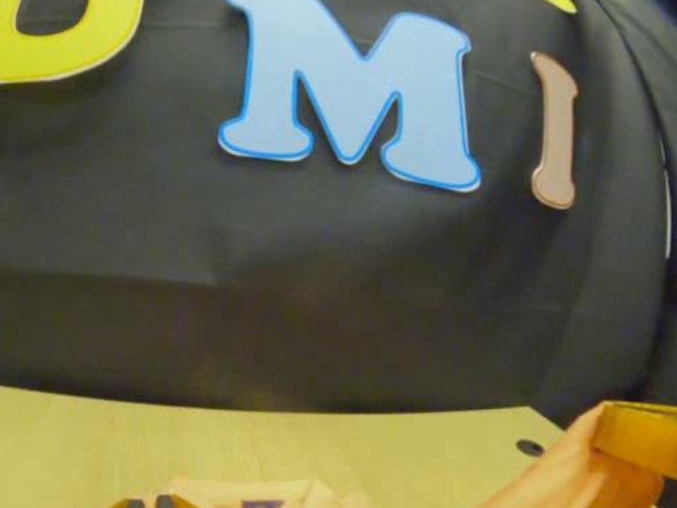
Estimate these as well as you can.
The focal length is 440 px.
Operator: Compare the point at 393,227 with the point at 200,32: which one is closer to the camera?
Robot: point at 200,32
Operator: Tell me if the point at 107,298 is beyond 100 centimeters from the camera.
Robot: no
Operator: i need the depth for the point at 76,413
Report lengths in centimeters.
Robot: 41.3
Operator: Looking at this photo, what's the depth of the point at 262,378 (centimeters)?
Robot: 58.2
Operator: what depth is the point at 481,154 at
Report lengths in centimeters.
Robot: 66.3
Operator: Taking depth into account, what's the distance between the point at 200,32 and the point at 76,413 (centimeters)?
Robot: 59.6
